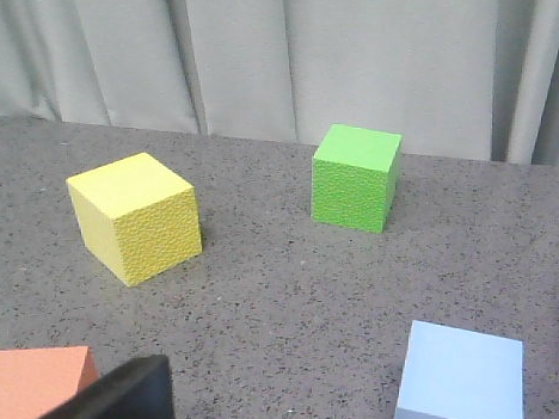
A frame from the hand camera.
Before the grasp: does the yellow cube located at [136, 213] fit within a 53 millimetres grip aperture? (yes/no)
no
